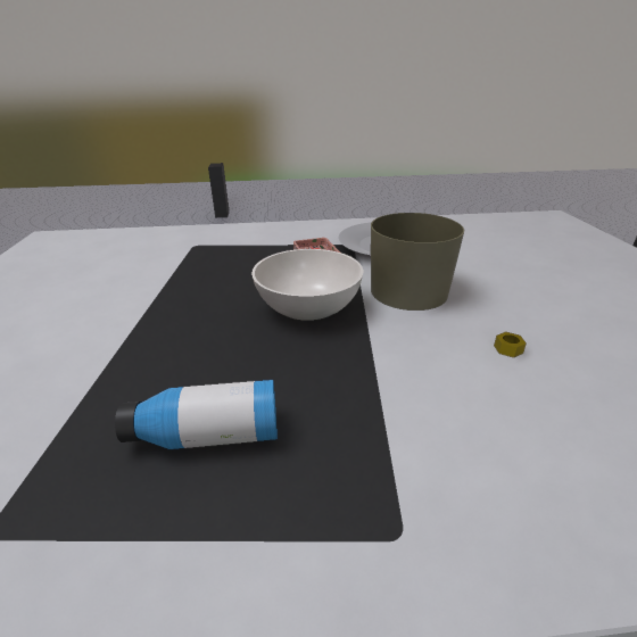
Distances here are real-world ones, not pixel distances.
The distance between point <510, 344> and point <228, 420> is 29.3 cm.
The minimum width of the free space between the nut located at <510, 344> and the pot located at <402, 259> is 9.1 cm.
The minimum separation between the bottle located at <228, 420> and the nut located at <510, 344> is 24.0 cm.
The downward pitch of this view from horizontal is 32 deg.
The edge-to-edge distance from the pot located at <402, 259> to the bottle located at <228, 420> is 21.9 cm.
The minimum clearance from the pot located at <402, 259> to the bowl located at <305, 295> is 2.0 cm.
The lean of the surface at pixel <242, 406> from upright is 53 deg.
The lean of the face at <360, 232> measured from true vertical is 71 deg.
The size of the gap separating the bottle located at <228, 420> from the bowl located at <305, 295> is 11.8 cm.
